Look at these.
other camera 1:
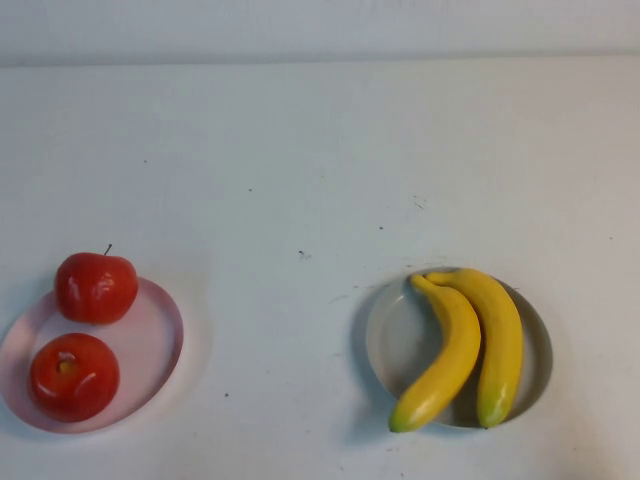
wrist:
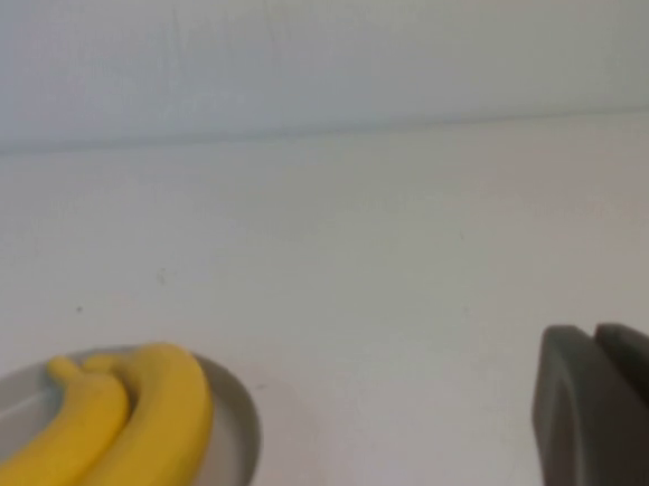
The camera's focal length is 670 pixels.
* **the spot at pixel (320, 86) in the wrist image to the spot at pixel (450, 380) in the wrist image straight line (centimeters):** 38
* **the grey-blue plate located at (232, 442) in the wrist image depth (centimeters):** 34
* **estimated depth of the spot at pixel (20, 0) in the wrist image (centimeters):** 59
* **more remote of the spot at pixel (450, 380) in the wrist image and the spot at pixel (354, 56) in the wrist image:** spot at pixel (354, 56) in the wrist image
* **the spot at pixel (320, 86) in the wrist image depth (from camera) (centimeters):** 66
